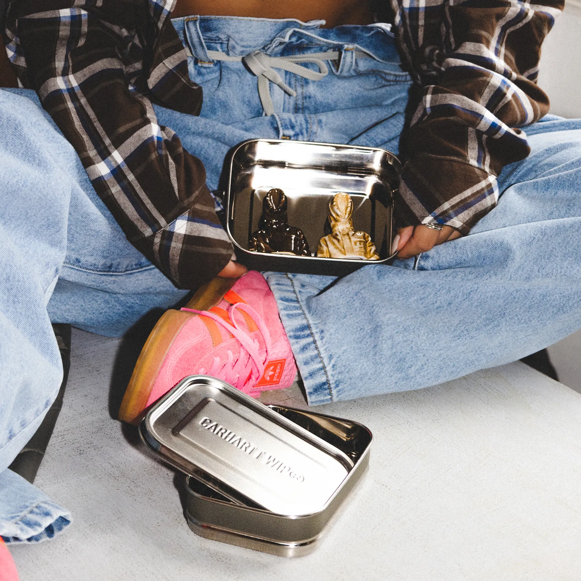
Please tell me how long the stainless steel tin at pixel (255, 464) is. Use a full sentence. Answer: The real-world length of the stainless steel tin at pixel (255, 464) comes to approximately 16.8 cm.
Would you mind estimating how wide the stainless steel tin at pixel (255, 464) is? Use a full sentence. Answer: Measured across, the stainless steel tin at pixel (255, 464) comes to 11.3 cm.
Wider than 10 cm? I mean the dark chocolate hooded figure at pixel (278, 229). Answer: no
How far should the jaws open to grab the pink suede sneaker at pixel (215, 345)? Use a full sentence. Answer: The true width of the pink suede sneaker at pixel (215, 345) is 10.2 cm.
